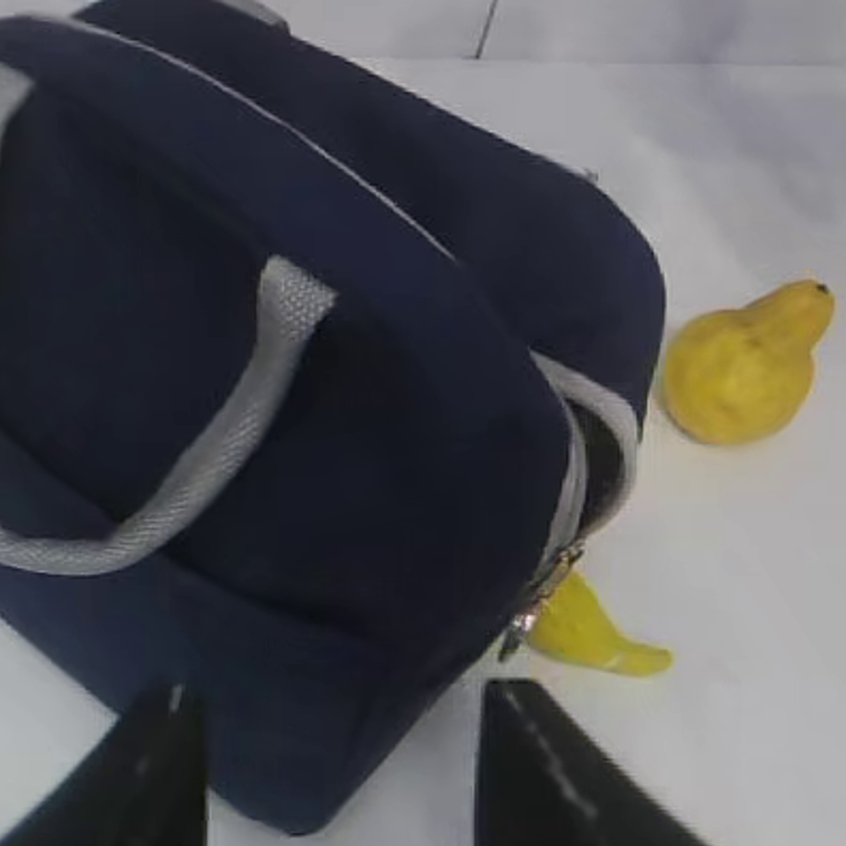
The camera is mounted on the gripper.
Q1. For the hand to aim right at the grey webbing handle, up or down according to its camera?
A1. Up.

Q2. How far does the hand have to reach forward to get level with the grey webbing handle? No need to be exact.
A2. 10 centimeters.

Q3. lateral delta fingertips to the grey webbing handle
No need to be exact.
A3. Left 1 centimeter.

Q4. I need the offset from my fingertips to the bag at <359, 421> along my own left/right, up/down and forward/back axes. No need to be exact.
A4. Right 0 centimeters, up 1 centimeter, forward 10 centimeters.

